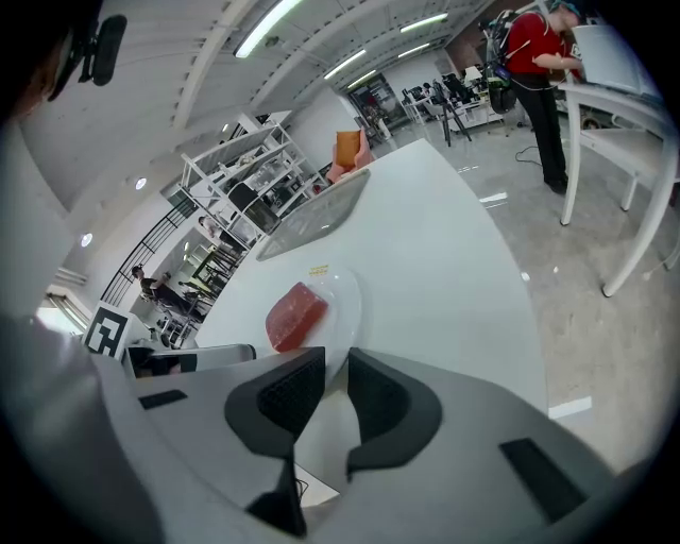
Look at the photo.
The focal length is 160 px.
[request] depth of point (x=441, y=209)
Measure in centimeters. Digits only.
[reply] 14.9
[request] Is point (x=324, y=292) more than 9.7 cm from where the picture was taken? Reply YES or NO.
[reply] YES
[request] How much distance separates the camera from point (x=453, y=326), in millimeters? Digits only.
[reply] 83
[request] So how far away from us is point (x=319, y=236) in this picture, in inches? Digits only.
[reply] 10.8
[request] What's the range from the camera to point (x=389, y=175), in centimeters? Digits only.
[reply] 28.4
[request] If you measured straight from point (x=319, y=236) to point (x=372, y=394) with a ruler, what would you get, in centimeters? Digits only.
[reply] 24.1
